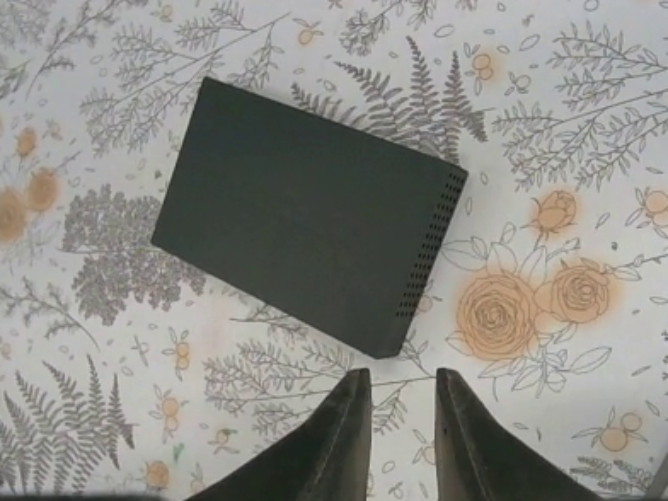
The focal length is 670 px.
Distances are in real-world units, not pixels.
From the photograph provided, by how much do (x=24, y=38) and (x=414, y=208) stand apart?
344 millimetres

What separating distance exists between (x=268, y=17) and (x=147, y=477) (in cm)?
28.5

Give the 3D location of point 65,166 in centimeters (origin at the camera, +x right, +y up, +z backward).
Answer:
(-17.9, 5.6, -47.5)

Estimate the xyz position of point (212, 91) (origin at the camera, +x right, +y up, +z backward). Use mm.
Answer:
(-65, 86, -380)

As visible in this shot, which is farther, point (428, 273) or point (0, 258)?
point (0, 258)

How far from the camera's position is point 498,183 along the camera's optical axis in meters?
0.32

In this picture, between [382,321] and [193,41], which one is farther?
[193,41]

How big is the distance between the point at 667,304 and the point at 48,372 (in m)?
0.39

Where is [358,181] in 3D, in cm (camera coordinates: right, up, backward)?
(1.3, 3.3, -32.9)

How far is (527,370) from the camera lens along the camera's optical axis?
0.998 ft

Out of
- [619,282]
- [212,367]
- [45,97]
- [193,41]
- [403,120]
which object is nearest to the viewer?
[619,282]

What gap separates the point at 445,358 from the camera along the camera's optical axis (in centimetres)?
32.6

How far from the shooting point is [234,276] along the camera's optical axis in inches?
14.34

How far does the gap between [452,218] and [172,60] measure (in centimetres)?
21.2

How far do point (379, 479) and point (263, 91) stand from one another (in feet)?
0.74

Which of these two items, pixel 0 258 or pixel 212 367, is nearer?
pixel 212 367

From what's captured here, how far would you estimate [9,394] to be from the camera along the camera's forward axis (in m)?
0.49

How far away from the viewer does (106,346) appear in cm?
44.4

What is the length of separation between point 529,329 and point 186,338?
208 mm

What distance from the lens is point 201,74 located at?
420mm

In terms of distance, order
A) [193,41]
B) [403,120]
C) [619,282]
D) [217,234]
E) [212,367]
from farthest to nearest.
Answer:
[193,41], [212,367], [217,234], [403,120], [619,282]

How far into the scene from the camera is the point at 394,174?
32.0cm

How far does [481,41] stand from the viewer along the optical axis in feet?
1.08
